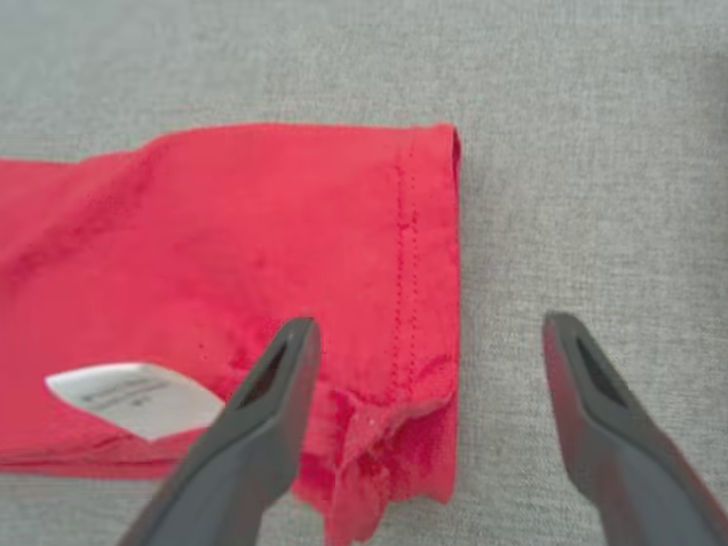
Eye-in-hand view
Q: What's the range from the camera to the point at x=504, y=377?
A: around 16.8 centimetres
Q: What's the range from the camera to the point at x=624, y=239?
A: around 17.5 centimetres
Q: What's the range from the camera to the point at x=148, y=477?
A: around 18.3 centimetres
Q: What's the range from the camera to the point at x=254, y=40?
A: around 26.1 centimetres
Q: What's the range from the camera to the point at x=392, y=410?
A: around 14.2 centimetres
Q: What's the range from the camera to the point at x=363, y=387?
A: around 15.1 centimetres
